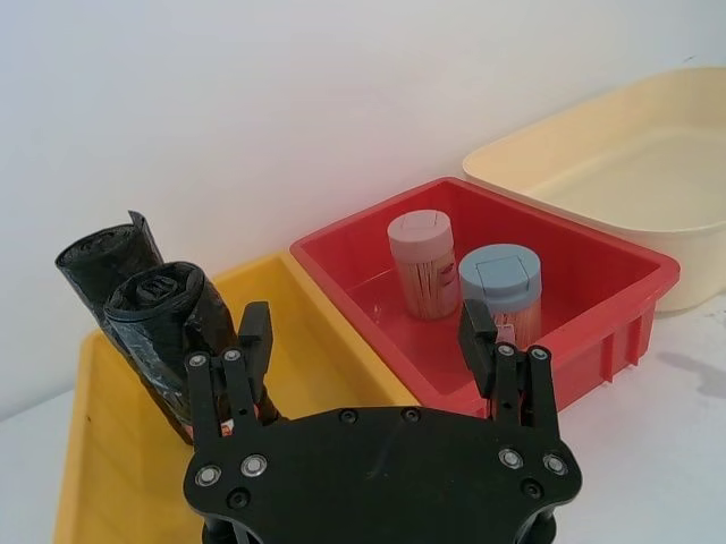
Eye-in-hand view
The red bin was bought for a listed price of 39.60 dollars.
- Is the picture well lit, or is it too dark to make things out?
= It is evenly and brightly lit, so things are easy to make out.
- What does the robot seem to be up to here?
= Probably sorting or picking items from bins
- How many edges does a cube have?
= Twelve
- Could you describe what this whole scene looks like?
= Three open plastic bins, yellow, red and cream, sit on a white surface beside a plain white wall. The yellow one holds two black plastic rolls, and the red one holds two clear containers of thin sticks with pink and blue lids. A black two-fingered gripper reaches in from the bottom of the view.
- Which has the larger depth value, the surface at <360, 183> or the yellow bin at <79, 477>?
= surface at <360, 183>
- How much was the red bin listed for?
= 39.60 dollars
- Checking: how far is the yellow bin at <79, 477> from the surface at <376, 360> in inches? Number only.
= 6.5
